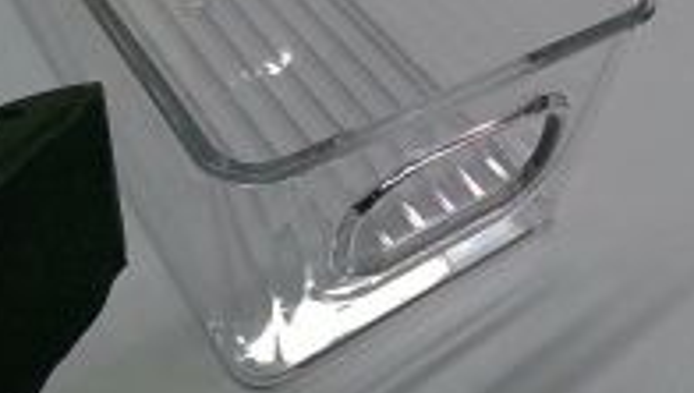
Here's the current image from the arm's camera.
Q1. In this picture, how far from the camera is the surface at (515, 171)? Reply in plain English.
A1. Close to 170 millimetres.

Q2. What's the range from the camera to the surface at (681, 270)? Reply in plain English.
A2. Somewhere near 195 millimetres.

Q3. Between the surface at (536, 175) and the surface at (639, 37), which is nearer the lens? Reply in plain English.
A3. It looks like the surface at (536, 175) is nearer.

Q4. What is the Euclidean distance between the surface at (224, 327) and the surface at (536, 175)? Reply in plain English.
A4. Around 75 millimetres, point to point.

